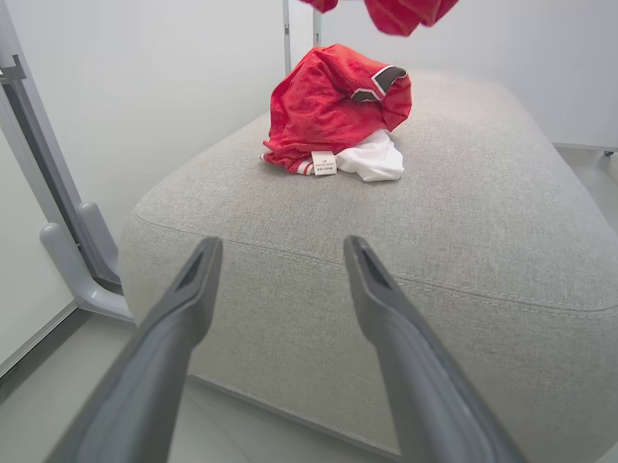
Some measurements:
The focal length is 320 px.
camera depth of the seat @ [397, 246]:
28.4 cm.
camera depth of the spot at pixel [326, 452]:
46.6 cm.
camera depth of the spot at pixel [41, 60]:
46.8 cm.
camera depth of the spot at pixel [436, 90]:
65.4 cm.
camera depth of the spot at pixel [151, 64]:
67.7 cm.
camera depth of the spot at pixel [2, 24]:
40.7 cm.
